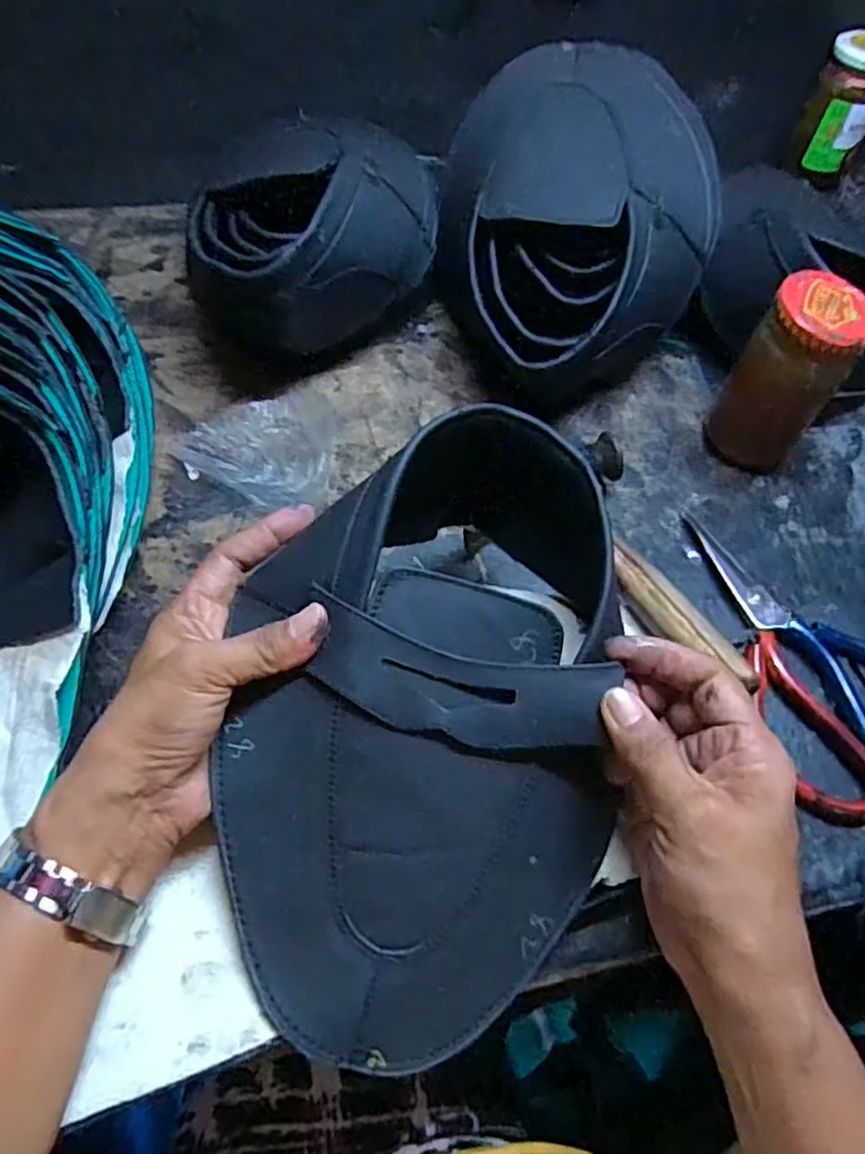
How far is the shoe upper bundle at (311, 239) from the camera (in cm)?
48.2
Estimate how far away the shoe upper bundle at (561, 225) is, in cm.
50.4
